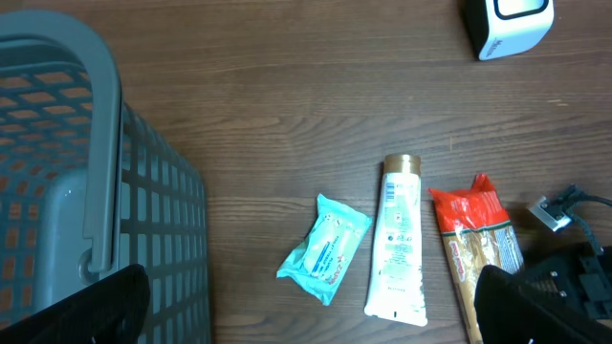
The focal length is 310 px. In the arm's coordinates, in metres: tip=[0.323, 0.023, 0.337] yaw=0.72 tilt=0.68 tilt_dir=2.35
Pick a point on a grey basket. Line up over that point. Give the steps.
Grey basket: pixel (102, 196)
Spot straight below the gripper: (317, 253)
Gap right in the picture ≈ -0.116 m
Gap up in the picture ≈ 0.036 m
Picture right, in the arm's axes = (cos(yaw), sin(yaw)) = (cos(0.72), sin(0.72)) = (0.752, 0.659)
Picture up, in the arm's axes = (-sin(yaw), cos(yaw)) = (-0.659, 0.752)
Move = gap right * picture right + gap up * picture up = -0.116 * (0.752, 0.659) + 0.036 * (-0.659, 0.752) = (-0.111, -0.049) m
Target = tip + move = (0.323, 0.023) + (-0.111, -0.049) = (0.212, -0.026) m
Distance to move = sqrt((-0.111)^2 + (-0.049)^2) = 0.121 m
Already lined up (within 0.02 m)? 0.121 >= 0.02, so no
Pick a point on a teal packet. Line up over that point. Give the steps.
Teal packet: pixel (316, 264)
Spot straight below the gripper: (317, 253)
Gap right in the picture ≈ -0.001 m
Gap up in the picture ≈ -0.014 m
Picture right, in the arm's axes = (cos(yaw), sin(yaw)) = (cos(0.72), sin(0.72)) = (0.752, 0.659)
Picture up, in the arm's axes = (-sin(yaw), cos(yaw)) = (-0.659, 0.752)
Move = gap right * picture right + gap up * picture up = -0.001 * (0.752, 0.659) + (-0.014) * (-0.659, 0.752) = (0.008, -0.011) m
Target = tip + move = (0.323, 0.023) + (0.008, -0.011) = (0.331, 0.012) m
Distance to move = sqrt(0.008^2 + (-0.011)^2) = 0.014 m
Already lined up (within 0.02 m)? 0.014 < 0.02, so yes
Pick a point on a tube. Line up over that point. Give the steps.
Tube: pixel (396, 299)
Spot straight below the gripper: (317, 253)
Gap right in the picture ≈ 0.098 m
Gap up in the picture ≈ -0.055 m
Picture right, in the arm's axes = (cos(yaw), sin(yaw)) = (cos(0.72), sin(0.72)) = (0.752, 0.659)
Picture up, in the arm's axes = (-sin(yaw), cos(yaw)) = (-0.659, 0.752)
Move = gap right * picture right + gap up * picture up = 0.098 * (0.752, 0.659) + (-0.055) * (-0.659, 0.752) = (0.110, 0.023) m
Target = tip + move = (0.323, 0.023) + (0.110, 0.023) = (0.433, 0.046) m
Distance to move = sqrt(0.110^2 + 0.023^2) = 0.112 m
Already lined up (within 0.02 m)? 0.112 >= 0.02, so no
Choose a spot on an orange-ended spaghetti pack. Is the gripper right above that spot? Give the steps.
Orange-ended spaghetti pack: pixel (479, 239)
Spot straight below the gripper: (317, 253)
Gap right in the picture ≈ 0.198 m
Gap up in the picture ≈ 0.018 m
Picture right, in the arm's axes = (cos(yaw), sin(yaw)) = (cos(0.72), sin(0.72)) = (0.752, 0.659)
Picture up, in the arm's axes = (-sin(yaw), cos(yaw)) = (-0.659, 0.752)
Move = gap right * picture right + gap up * picture up = 0.198 * (0.752, 0.659) + 0.018 * (-0.659, 0.752) = (0.137, 0.144) m
Target = tip + move = (0.323, 0.023) + (0.137, 0.144) = (0.460, 0.167) m
Distance to move = sqrt(0.137^2 + 0.144^2) = 0.199 m
Lined up (within 0.02 m)? 0.199 >= 0.02, so no
